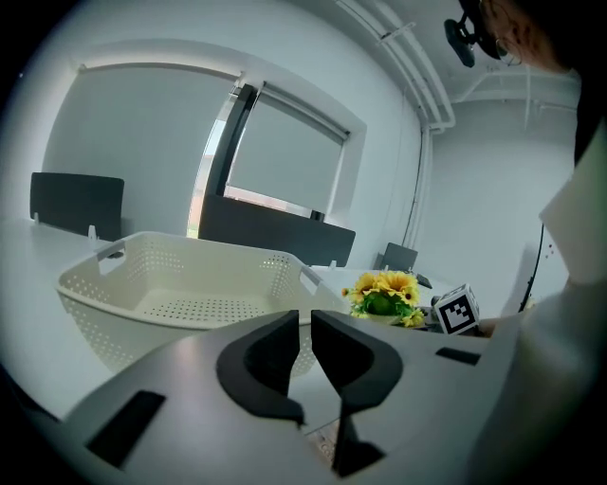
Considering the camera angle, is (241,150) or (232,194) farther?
(232,194)

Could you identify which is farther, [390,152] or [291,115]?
[390,152]

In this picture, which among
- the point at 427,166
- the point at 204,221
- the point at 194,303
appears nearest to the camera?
the point at 194,303

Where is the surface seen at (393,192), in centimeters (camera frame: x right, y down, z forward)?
(80.5, -43.4, 111.3)

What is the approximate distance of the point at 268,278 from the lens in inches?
14.16

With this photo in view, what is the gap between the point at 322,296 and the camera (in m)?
0.23

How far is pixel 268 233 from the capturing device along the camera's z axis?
1.938 feet

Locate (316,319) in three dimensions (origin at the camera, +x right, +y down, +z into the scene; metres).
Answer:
(0.010, 0.056, 0.095)

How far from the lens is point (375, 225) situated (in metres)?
1.07

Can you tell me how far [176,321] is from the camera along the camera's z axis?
80mm

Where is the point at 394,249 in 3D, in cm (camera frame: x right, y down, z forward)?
(77.1, 6.7, 108.5)

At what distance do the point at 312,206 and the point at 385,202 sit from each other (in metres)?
0.64

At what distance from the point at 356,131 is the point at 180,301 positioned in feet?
4.30

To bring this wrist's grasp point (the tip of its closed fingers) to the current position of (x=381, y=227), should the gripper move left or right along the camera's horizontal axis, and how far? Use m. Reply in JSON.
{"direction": "right", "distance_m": 0.671}

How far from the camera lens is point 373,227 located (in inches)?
41.61

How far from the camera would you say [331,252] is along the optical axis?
78.0 centimetres

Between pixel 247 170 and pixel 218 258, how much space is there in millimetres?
600

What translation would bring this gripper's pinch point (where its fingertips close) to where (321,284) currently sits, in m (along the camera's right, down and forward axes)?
(0.025, 0.021, 0.130)

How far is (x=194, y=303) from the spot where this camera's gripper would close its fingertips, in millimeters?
302

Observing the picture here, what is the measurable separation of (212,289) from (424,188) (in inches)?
80.51

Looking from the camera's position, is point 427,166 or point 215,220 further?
point 427,166

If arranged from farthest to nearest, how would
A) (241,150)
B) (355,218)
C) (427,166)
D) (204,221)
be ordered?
(427,166) > (355,218) > (241,150) > (204,221)

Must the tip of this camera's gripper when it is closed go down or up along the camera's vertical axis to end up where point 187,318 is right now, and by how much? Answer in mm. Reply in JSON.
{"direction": "down", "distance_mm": 97}

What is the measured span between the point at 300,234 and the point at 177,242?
0.48 meters

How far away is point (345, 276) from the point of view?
76.8 cm

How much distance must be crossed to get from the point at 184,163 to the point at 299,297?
764 millimetres

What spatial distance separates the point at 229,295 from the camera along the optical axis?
327 mm
